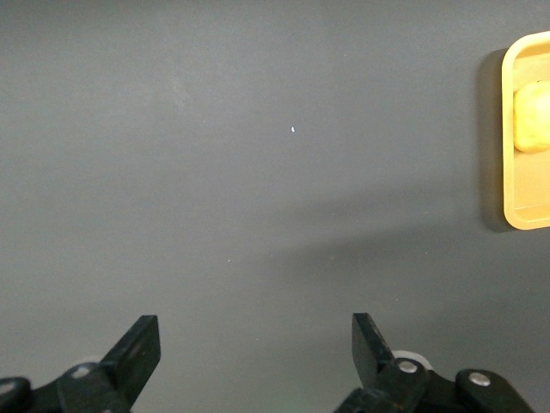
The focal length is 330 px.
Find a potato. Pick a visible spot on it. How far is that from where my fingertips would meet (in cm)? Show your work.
Where the fingertips would meet: pixel (256, 336), depth: about 16.4 cm
Potato: pixel (533, 116), depth: about 43.3 cm
Ahead = object depth - fingertip depth = 43.3 - 16.4 = 26.9 cm
Right of the fingertips: about 34.5 cm
Down from the fingertips: about -18.5 cm
Distance = sqrt(ahead^2 + right^2 + down^2) = sqrt(26.9^2 + 34.5^2 + (-18.5)^2) = 47.5 cm
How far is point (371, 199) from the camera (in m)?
0.497
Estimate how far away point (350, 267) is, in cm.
52.1
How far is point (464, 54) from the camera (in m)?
0.453
